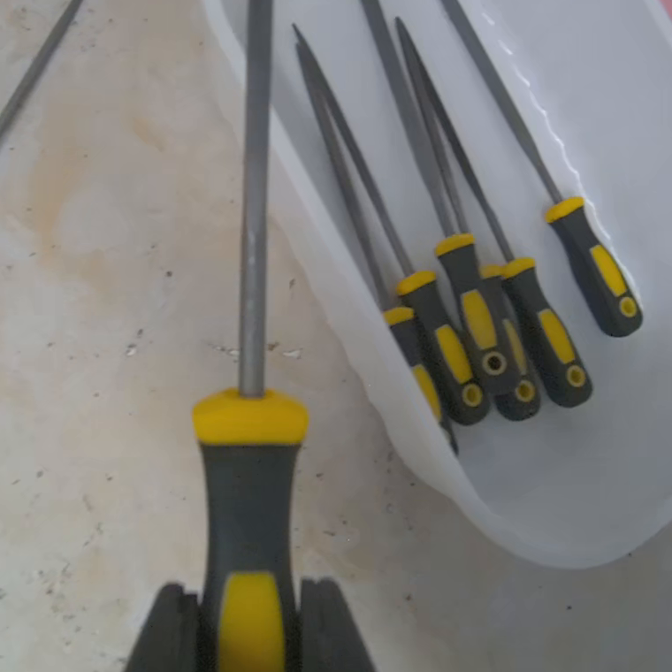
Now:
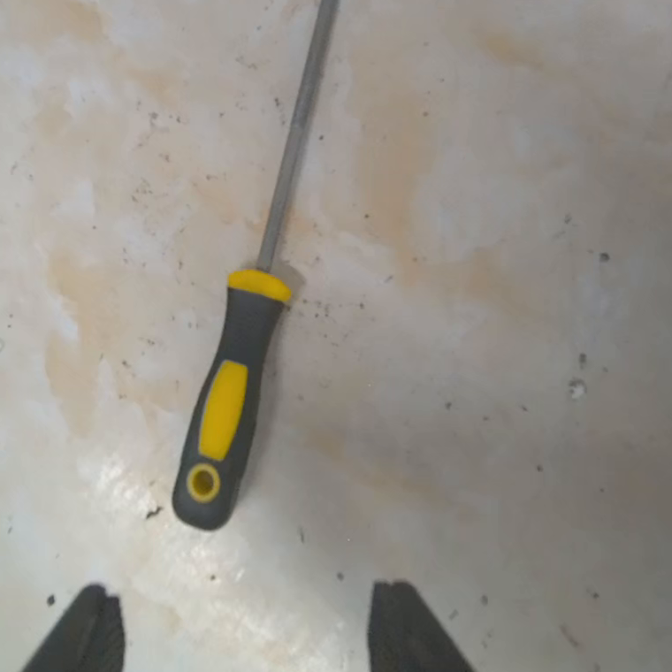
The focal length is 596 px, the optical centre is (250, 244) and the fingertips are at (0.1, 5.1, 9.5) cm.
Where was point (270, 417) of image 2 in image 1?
out of view
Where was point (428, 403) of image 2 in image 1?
[37, 341]
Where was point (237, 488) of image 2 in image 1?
out of view
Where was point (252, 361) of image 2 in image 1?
out of view
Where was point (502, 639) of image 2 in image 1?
[44, 500]
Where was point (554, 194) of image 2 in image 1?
[149, 229]
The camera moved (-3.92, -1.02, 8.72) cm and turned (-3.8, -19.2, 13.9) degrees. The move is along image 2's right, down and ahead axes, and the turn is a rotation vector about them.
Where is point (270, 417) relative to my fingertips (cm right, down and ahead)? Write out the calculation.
Match in image 1: out of view, so can't triangulate
Estimated depth ≈ 15.5 cm
Right of the camera ≈ 0.5 cm
Down from the camera ≈ 4.2 cm
From the fingertips = (right, down, depth) − fingertips = (0.5, 4.2, 15.5) − (0.1, 5.1, 9.5) = (0.4, -0.9, 6.0) cm
If I closed now, would that point be between the fingertips? no
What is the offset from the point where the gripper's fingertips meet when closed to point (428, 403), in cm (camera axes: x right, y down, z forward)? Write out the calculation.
Match in image 1: (37, 341)
Lens distortion: small
With the camera's turn undone = (37, 341) rotated by (3.8, 19.2, -13.9) degrees = (267, 319)
Parallax in x = 267 − 428 = -161 px
Pixels from centre = 267 − 250 = 17 px
Depth = (focal length × move right − pixels from centre × move ahead) / parallax = (596 × (-3.92) − 17 × 8.72) / (-161) = (-2336.32 − 148.24) / (-161) = -2484.56 / (-161) = 15.4 cm
Right of the camera ≈ 4.6 cm
Down from the camera ≈ 3.8 cm
From the fingertips = (right, down, depth) − fingertips = (4.6, 3.8, 15.4) − (0.1, 5.1, 9.5) = (4.5, -1.3, 5.9) cm
If I closed now, would that point be between the fingertips? no
